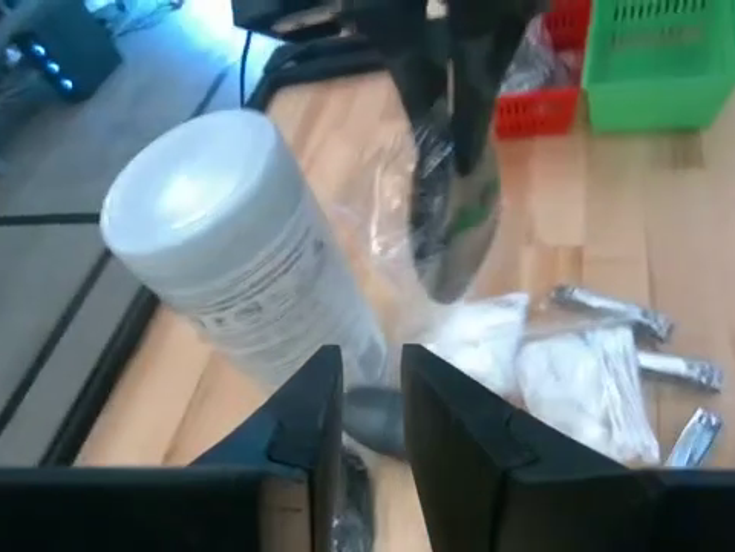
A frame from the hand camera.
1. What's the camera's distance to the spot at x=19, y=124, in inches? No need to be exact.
Around 133 inches
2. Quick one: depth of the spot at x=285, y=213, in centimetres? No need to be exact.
Around 24 centimetres
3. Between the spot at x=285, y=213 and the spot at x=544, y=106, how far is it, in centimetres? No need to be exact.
Around 32 centimetres
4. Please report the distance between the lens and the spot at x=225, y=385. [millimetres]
Around 424 millimetres
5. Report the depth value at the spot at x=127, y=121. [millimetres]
Around 2840 millimetres
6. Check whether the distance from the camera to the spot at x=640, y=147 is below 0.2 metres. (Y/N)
N
